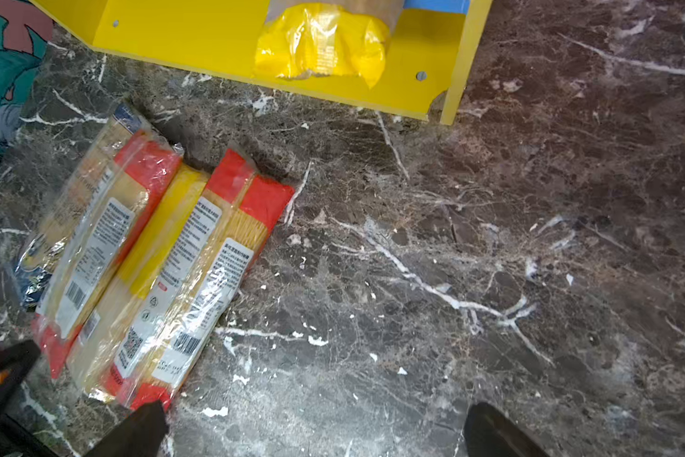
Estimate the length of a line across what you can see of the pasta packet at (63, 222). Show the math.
Physical size ≈ 26.0 cm
Edge pixels: (18, 293), (136, 110)
Apparent size = sqrt((136 - 18)^2 + (293 - 110)^2) = 218 px
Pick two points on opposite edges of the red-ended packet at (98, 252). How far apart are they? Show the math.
Physical size ≈ 6.6 cm
Edge pixels: (71, 237), (119, 264)
Apparent size = sqrt((119 - 71)^2 + (264 - 237)^2) = 55 px
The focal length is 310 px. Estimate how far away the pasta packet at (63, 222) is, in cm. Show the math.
Depth = focal length * physical size / apparent size = 310 * 26.0 / 218 = 37.0 cm
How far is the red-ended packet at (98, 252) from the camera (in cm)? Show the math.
Depth = focal length * physical size / apparent size = 310 * 6.6 / 55 = 37.2 cm
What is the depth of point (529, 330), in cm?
27.5
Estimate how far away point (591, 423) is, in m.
0.256
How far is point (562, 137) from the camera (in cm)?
28.9
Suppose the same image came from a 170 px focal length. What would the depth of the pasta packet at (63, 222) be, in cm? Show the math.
Depth = focal length * physical size / apparent size = 170 * 26.0 / 218 = 20.3 cm
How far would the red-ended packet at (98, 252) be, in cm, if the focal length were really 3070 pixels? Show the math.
Depth = focal length * physical size / apparent size = 3070 * 6.6 / 55 = 368.4 cm
